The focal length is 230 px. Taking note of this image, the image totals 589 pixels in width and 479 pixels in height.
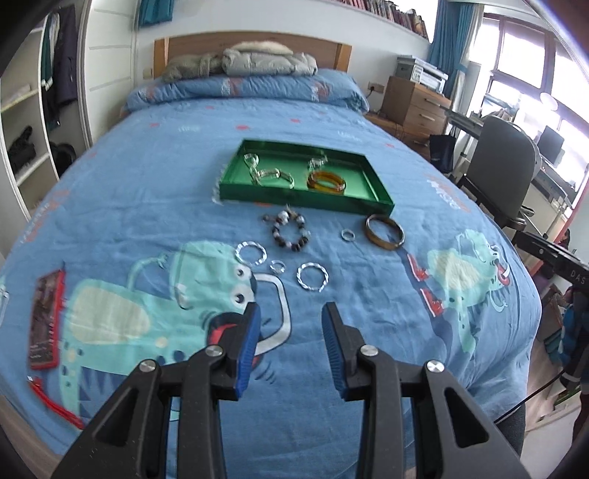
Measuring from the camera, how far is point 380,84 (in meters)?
1.571

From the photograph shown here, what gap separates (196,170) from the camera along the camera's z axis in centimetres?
41.8

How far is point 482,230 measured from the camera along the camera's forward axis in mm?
432

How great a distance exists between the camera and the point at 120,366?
6.51 inches

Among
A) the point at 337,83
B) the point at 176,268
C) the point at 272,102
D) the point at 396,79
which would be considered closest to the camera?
the point at 176,268

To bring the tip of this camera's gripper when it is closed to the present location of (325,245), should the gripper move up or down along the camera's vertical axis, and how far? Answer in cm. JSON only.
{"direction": "up", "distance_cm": 3.9}

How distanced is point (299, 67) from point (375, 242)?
1.318 metres

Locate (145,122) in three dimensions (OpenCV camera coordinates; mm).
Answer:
(-617, -529, 698)

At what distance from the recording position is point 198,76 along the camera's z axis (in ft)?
3.120

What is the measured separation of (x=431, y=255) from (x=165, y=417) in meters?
0.401

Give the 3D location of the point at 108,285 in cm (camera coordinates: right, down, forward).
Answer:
(-24.2, 4.8, 22.4)

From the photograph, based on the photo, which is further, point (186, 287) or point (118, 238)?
point (118, 238)

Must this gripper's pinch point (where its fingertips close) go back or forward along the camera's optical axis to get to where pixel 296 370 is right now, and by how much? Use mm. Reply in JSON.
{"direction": "forward", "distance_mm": 73}

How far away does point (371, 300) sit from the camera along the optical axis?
0.873ft

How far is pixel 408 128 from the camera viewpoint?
5.019 ft

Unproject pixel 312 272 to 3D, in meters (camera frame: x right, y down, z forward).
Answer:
(0.027, 0.031, 0.286)

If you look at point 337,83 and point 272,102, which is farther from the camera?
point 337,83

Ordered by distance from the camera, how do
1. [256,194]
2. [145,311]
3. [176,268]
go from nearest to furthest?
[145,311], [176,268], [256,194]

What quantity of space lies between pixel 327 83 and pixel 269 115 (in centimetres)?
69.4

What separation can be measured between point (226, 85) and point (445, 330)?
1425mm

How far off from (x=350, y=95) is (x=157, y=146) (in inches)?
49.40

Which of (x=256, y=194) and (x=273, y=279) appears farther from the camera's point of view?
(x=256, y=194)

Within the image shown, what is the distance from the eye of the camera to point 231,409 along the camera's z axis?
168mm

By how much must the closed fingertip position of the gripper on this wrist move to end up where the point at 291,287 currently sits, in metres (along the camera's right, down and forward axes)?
(-0.001, 0.012, 0.137)

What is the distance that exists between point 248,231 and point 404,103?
1.913m

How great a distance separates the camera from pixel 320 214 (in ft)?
1.186

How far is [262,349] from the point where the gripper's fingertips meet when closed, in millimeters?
115
